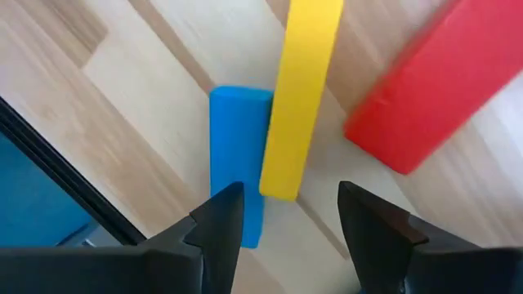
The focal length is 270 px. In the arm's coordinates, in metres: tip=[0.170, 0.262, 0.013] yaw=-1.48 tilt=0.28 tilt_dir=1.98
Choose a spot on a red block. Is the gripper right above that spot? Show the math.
Red block: at (429, 97)
Where the gripper would land: (296, 176)
Error right in the picture ≈ 0.044 m
Error up in the picture ≈ 0.041 m
Picture right, in the arm's axes = (cos(yaw), sin(yaw)) = (cos(-1.48), sin(-1.48)) = (0.091, -0.996)
Picture up, in the arm's axes = (-sin(yaw), cos(yaw)) = (0.996, 0.091)
Move = error right × picture right + error up × picture up = 0.044 × (0.091, -0.996) + 0.041 × (0.996, 0.091) = (0.045, -0.040) m
Target = tip + move = (0.170, 0.262) + (0.045, -0.040) = (0.215, 0.222) m
Distance to move = √(0.045² + (-0.040)²) = 0.060 m
Lined up (within 0.02 m)? 0.060 ≥ 0.02, so no
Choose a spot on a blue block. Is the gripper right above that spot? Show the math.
Blue block: at (237, 155)
Where the gripper would land: (296, 176)
Error right in the picture ≈ -0.024 m
Error up in the picture ≈ 0.014 m
Picture right, in the arm's axes = (cos(yaw), sin(yaw)) = (cos(-1.48), sin(-1.48)) = (0.091, -0.996)
Picture up, in the arm's axes = (-sin(yaw), cos(yaw)) = (0.996, 0.091)
Move = error right × picture right + error up × picture up = -0.024 × (0.091, -0.996) + 0.014 × (0.996, 0.091) = (0.012, 0.025) m
Target = tip + move = (0.170, 0.262) + (0.012, 0.025) = (0.182, 0.287) m
Distance to move = √(0.012² + 0.025²) = 0.028 m
Lined up (within 0.02 m)? 0.028 ≥ 0.02, so no
